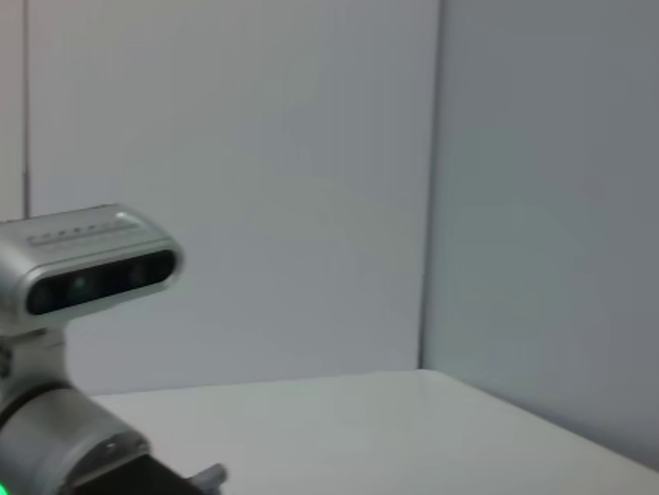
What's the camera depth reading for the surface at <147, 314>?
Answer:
0.850 meters.
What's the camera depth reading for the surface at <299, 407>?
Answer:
0.825 meters.
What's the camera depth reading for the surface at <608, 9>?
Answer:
0.741 meters.
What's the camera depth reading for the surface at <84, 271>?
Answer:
0.353 meters.
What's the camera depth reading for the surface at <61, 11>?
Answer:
0.780 meters.
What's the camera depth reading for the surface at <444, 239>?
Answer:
0.947 meters.
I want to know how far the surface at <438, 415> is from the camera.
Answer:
0.818 meters.
